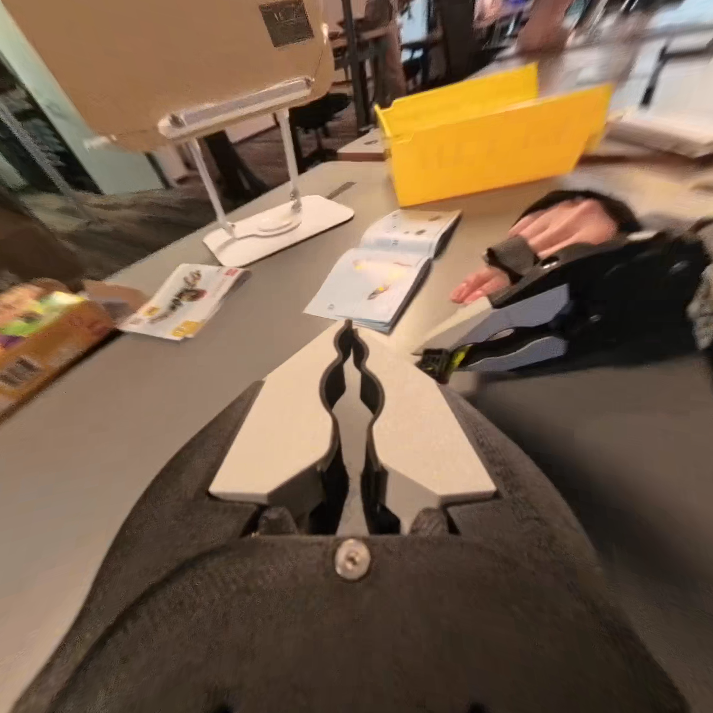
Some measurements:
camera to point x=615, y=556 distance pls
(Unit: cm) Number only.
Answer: 15.4
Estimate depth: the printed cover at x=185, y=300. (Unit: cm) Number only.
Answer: 37.9
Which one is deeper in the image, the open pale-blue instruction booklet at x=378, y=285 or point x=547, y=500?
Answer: open pale-blue instruction booklet at x=378, y=285
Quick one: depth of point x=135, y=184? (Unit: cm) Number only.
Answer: 354.9
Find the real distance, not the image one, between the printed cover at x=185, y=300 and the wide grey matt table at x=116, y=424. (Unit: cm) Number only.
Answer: 17.5
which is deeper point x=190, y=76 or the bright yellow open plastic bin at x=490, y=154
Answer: bright yellow open plastic bin at x=490, y=154
